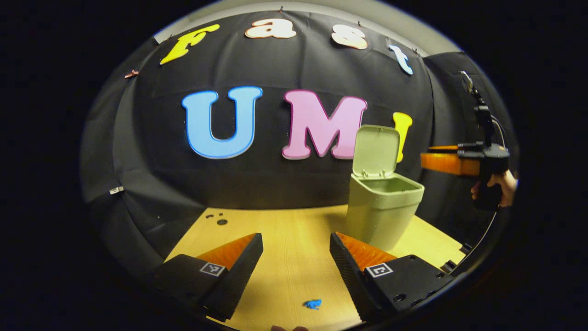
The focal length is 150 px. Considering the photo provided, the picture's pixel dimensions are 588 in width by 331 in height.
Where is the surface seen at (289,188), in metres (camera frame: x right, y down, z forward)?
(-0.028, 0.100, 0.654)

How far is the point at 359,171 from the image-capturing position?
495 millimetres

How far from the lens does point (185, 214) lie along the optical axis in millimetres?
622

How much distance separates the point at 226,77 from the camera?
1.319 ft

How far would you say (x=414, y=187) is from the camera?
1.189ft

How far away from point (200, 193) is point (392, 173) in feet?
2.841

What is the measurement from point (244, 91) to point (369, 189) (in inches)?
21.13

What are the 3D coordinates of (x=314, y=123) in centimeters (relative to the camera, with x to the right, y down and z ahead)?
(7.3, -20.0, 54.0)

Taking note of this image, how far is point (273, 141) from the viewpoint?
21.53 inches

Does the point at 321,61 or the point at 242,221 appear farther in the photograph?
the point at 242,221

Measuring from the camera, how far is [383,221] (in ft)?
1.075

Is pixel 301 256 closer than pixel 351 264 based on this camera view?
No

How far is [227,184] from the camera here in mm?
601

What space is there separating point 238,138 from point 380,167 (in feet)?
1.795

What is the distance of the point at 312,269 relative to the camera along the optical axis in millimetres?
350

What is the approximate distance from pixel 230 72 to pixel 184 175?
0.530 metres

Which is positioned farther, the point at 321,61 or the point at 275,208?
the point at 275,208

